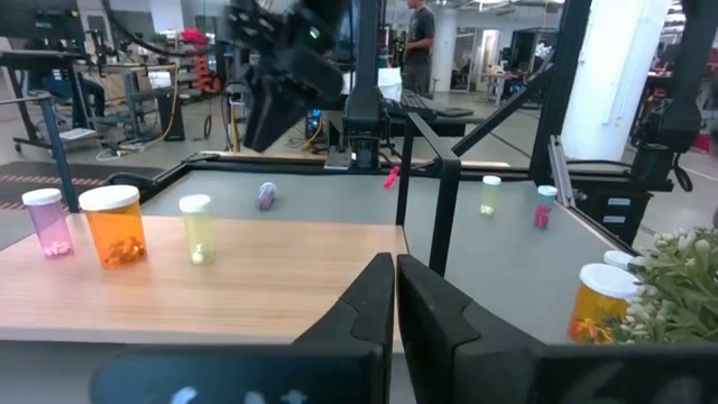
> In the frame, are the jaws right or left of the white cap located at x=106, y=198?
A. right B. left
A. right
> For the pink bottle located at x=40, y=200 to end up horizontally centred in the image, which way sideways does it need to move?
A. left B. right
B. right
